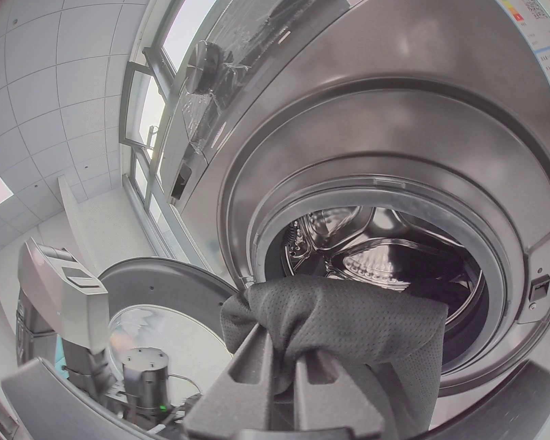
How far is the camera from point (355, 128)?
11.1 centimetres

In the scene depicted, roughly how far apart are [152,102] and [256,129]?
2.384 metres

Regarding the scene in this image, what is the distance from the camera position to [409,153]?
9.5cm

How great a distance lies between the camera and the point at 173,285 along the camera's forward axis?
268 mm

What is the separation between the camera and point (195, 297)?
0.897 feet

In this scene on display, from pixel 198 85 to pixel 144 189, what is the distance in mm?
3492

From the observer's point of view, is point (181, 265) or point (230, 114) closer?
point (230, 114)

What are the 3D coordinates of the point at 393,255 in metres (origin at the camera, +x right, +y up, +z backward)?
(0.317, -0.093, -0.409)

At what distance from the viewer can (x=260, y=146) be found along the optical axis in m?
0.169

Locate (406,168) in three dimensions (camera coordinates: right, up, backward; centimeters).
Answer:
(8.9, 3.5, -9.9)

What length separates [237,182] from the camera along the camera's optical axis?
212 mm

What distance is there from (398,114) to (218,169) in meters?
0.189

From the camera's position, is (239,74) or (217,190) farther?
(217,190)

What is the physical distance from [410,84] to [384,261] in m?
0.472

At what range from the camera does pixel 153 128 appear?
1.745 metres

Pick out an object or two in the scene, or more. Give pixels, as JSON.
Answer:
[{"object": "white tiled ceiling", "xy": [41, 50]}]

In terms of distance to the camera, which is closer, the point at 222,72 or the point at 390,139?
the point at 390,139

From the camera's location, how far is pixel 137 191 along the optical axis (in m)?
2.864
